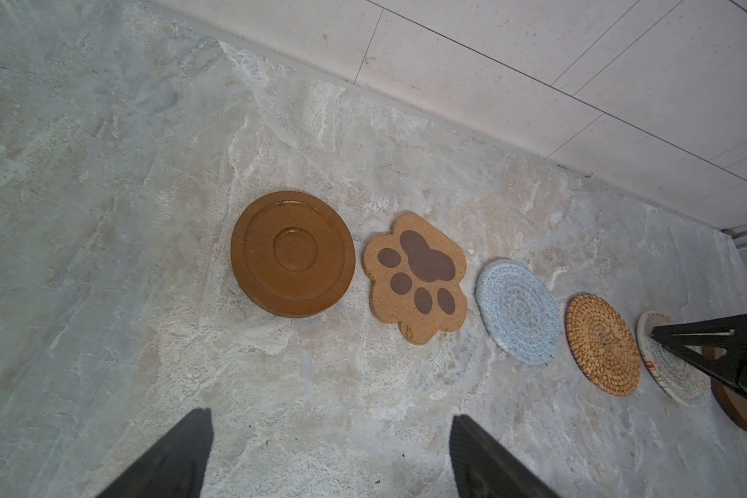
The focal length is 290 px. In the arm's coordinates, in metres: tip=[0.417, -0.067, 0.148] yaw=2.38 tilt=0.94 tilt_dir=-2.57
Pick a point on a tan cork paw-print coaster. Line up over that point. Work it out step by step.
Tan cork paw-print coaster: pixel (416, 277)
Spot straight below the gripper: (277, 405)
Gap right in the image ~ 0.127 m
Gap up in the image ~ 0.104 m
Image right, in the arm's axes = (cos(yaw), sin(yaw)) = (cos(2.38), sin(2.38)) = (-0.724, 0.690)
Image up, in the arm's axes = (-sin(yaw), cos(yaw)) = (-0.690, -0.724)
Move = gap right * image right + gap up * image up = 0.127 * (-0.724, 0.690) + 0.104 * (-0.690, -0.724) = (-0.164, 0.012) m
New position = tip + move = (0.417, -0.067) + (-0.164, 0.012) = (0.253, -0.055) m
Distance to move = sqrt((-0.164)**2 + 0.012**2) = 0.164 m
Lined up to begin with (within 0.02 m)? 0.164 >= 0.02, so no
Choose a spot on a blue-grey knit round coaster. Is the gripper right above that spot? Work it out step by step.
Blue-grey knit round coaster: pixel (517, 311)
Spot straight below the gripper: (277, 405)
Gap right in the image ~ 0.249 m
Gap up in the image ~ 0.081 m
Image right, in the arm's axes = (cos(yaw), sin(yaw)) = (cos(2.38), sin(2.38)) = (-0.724, 0.690)
Image up, in the arm's axes = (-sin(yaw), cos(yaw)) = (-0.690, -0.724)
Move = gap right * image right + gap up * image up = 0.249 * (-0.724, 0.690) + 0.081 * (-0.690, -0.724) = (-0.236, 0.113) m
New position = tip + move = (0.417, -0.067) + (-0.236, 0.113) = (0.181, 0.046) m
Distance to move = sqrt((-0.236)**2 + 0.113**2) = 0.262 m
Lined up (within 0.02 m)? 0.262 >= 0.02, so no
